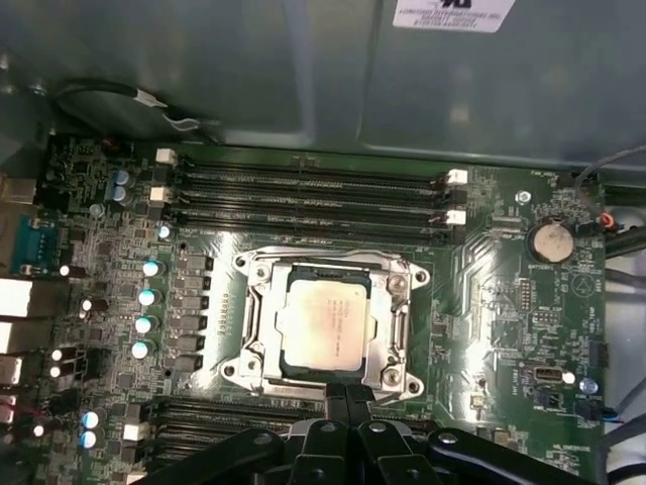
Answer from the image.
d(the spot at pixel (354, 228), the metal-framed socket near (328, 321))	0.051m
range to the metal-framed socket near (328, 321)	0.201m
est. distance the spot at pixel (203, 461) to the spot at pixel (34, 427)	0.159m
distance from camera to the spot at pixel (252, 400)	0.205m
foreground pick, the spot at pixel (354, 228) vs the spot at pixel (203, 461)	the spot at pixel (203, 461)
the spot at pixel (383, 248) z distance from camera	0.213m
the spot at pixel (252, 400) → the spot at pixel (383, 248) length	0.104m
